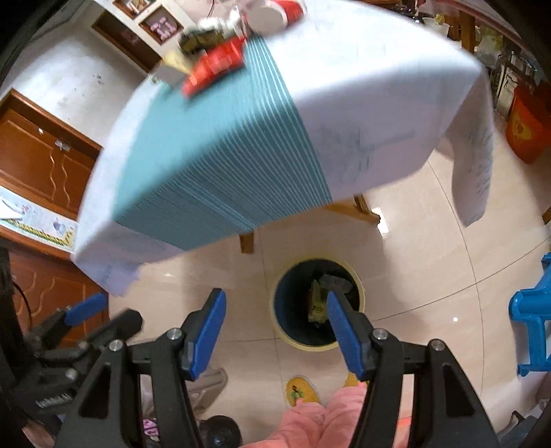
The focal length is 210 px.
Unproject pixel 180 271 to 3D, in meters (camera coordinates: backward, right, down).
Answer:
(-1.001, -0.490, 0.177)

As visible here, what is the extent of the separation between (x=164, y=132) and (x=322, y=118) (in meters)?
0.166

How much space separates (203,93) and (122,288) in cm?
42.1

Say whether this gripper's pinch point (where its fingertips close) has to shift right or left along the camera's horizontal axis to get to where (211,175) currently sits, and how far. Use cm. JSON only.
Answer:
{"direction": "left", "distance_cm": 5.4}

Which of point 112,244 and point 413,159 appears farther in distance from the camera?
point 112,244

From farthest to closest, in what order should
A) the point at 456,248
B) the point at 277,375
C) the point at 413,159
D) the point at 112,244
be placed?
the point at 277,375
the point at 456,248
the point at 112,244
the point at 413,159

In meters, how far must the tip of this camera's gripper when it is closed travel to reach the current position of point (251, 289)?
0.711

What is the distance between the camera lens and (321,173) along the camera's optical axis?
0.178m

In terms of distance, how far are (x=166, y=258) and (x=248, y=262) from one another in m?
0.546

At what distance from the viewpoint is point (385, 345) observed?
0.068 meters

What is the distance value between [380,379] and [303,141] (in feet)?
0.483

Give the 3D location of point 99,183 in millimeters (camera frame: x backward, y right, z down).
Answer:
(-268, -317, -97)

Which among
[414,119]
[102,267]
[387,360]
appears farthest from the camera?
[102,267]

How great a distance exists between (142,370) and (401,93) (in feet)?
0.712

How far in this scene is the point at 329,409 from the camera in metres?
0.464

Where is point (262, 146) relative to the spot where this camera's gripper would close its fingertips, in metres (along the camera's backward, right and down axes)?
(-0.014, -0.011, -0.102)

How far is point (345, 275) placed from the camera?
53.2cm

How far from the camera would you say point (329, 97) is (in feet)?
0.368

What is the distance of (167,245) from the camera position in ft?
0.863

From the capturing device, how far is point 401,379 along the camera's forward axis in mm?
51

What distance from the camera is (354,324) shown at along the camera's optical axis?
0.086m

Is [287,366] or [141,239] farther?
[287,366]

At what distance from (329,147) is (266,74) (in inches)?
3.34

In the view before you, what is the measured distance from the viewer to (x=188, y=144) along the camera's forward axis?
149 millimetres

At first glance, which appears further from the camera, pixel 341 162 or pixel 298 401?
pixel 298 401

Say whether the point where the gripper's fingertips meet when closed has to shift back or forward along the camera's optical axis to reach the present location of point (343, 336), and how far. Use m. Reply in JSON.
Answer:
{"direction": "back", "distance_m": 0.041}

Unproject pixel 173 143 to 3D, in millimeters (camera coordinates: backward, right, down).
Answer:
(-163, -94, -86)
